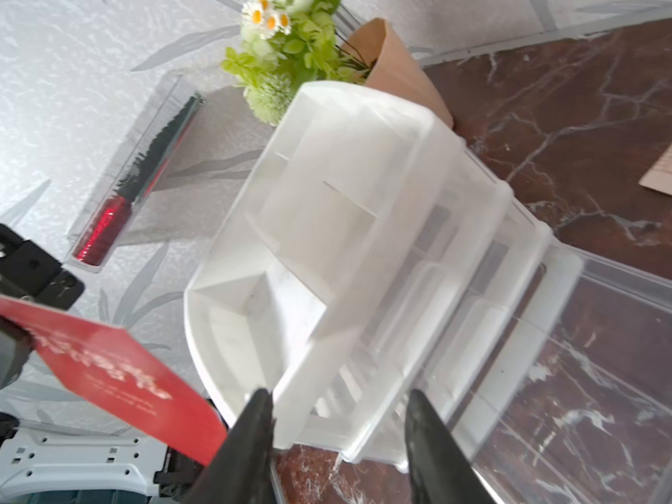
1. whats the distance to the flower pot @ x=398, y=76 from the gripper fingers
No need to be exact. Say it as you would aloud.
Four hundred twenty-five millimetres
